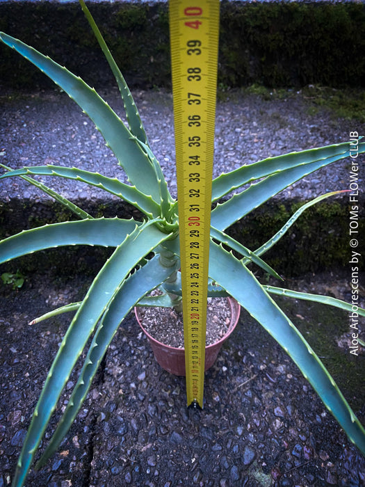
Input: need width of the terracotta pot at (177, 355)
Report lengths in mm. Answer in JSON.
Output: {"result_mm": 107}
